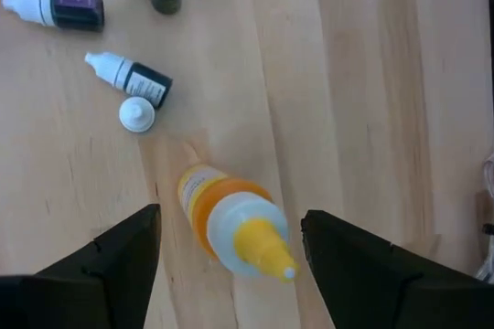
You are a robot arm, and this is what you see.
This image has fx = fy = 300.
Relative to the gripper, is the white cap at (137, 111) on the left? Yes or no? Yes.
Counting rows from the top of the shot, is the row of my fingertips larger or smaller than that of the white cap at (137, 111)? Larger.
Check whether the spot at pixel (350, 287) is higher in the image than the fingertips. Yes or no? No.
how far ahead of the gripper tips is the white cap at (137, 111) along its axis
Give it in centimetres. Roughly 4.7 centimetres.
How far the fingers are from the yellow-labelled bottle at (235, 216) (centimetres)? Roughly 1.0 centimetres.
